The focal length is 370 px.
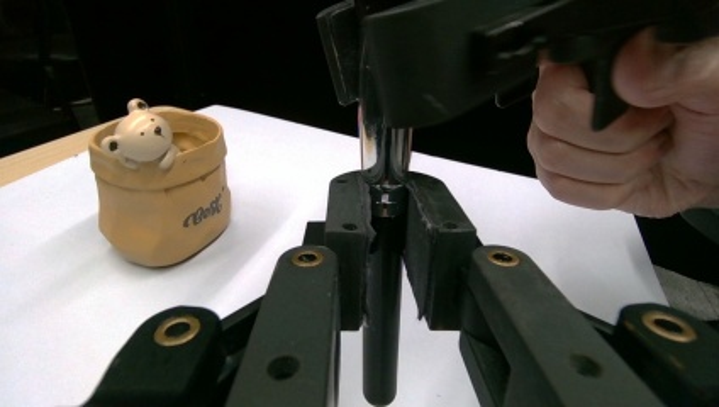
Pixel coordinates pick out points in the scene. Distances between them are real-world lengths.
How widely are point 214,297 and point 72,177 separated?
200 millimetres

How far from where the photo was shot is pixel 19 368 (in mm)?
178

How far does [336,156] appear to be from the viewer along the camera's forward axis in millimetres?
400

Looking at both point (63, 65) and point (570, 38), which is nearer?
point (570, 38)

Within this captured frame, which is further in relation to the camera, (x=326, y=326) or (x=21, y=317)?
(x=21, y=317)

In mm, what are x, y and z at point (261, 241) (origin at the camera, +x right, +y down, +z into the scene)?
(-72, 28, 272)

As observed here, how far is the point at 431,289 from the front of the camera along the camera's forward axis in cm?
7.9

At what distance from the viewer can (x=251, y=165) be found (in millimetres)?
365

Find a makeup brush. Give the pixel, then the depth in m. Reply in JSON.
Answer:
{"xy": [382, 340], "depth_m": 0.105}

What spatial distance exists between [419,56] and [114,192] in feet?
0.697

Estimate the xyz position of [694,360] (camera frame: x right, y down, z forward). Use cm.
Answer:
(4.6, 2.1, 5.0)

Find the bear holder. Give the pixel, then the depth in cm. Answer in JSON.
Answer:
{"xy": [160, 199], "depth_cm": 21.3}

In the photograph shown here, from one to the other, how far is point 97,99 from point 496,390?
4.574 ft

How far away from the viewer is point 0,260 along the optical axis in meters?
0.233

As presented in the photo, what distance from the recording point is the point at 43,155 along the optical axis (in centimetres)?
37.9

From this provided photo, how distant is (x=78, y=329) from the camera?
0.650 feet

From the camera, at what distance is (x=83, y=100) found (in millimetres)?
1077

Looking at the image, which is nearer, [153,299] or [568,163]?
[568,163]

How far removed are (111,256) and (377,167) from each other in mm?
236
